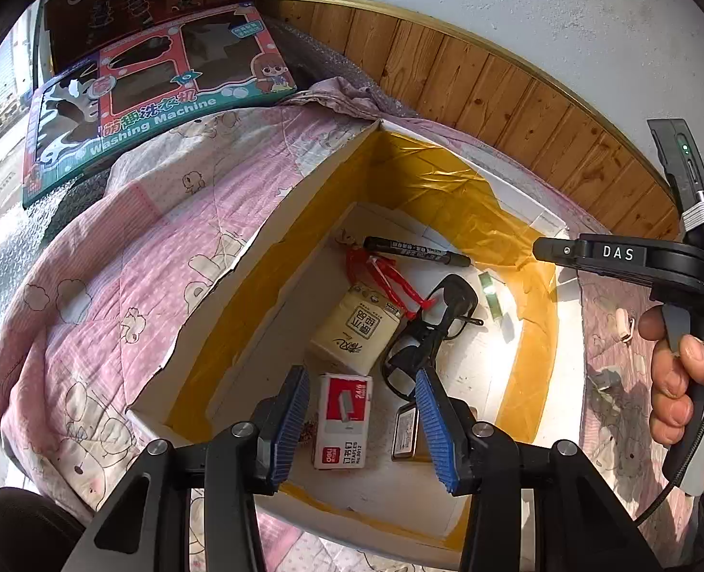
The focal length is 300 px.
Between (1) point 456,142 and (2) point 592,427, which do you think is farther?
(1) point 456,142

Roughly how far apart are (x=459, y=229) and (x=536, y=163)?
389mm

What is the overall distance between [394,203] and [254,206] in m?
0.164

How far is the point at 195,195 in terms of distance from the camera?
322mm

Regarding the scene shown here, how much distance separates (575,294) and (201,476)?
266mm

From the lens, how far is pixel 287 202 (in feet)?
0.588

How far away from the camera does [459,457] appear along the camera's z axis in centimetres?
6.6

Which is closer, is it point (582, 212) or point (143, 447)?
point (143, 447)

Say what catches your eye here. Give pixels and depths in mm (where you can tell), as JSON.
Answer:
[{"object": "small tag", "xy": [406, 433], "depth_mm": 200}, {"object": "tissue pack", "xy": [357, 328], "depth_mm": 241}, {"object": "black glasses", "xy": [426, 335]}, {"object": "box", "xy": [309, 196], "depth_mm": 210}]

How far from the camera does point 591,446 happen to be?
9.29 inches

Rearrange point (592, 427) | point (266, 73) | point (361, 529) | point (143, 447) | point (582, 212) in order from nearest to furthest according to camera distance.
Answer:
1. point (361, 529)
2. point (143, 447)
3. point (592, 427)
4. point (266, 73)
5. point (582, 212)

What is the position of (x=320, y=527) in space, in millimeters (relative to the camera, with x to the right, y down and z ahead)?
(-13, 94, 87)

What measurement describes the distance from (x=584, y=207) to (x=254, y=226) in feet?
2.266

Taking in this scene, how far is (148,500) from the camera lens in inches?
1.71

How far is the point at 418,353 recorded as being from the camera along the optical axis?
240mm

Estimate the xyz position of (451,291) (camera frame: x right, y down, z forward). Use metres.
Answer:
(0.099, 0.005, 0.284)

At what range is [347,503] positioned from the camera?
0.605ft

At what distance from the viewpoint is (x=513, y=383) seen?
0.753 feet
